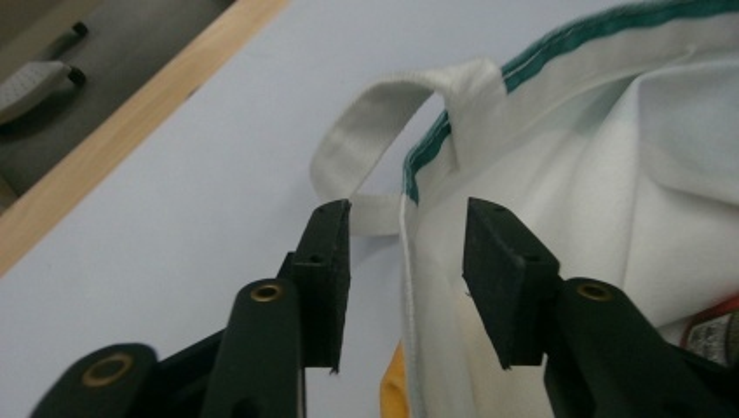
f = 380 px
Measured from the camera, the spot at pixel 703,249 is 5.8 inches away.
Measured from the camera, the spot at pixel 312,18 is 12.5 inches away.
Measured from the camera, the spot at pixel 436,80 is 4.3 inches away.
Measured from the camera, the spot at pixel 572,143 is 6.1 inches away.
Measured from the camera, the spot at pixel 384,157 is 9.3 inches away.
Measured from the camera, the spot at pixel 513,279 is 2.9 inches away.
